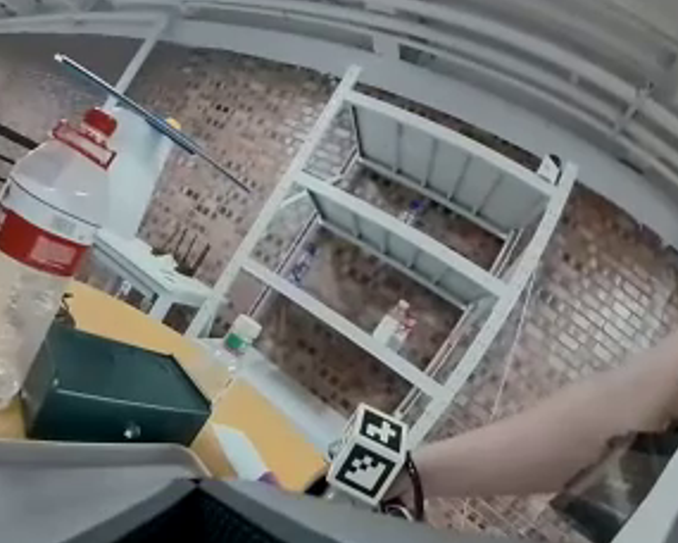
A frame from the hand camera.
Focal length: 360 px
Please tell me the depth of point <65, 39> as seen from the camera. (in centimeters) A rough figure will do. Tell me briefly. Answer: The depth of point <65, 39> is 284 centimeters.
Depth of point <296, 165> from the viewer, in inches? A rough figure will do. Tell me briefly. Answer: Point <296, 165> is at a depth of 60 inches.
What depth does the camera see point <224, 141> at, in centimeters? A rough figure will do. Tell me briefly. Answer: Measured from the camera, point <224, 141> is 236 centimeters away.
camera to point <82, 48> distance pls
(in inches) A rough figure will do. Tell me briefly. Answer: Looking through the camera, point <82, 48> is about 108 inches away.
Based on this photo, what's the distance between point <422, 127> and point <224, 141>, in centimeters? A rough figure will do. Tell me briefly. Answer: Taking depth into account, point <422, 127> and point <224, 141> are 144 centimeters apart.
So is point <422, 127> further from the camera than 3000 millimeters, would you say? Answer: No.
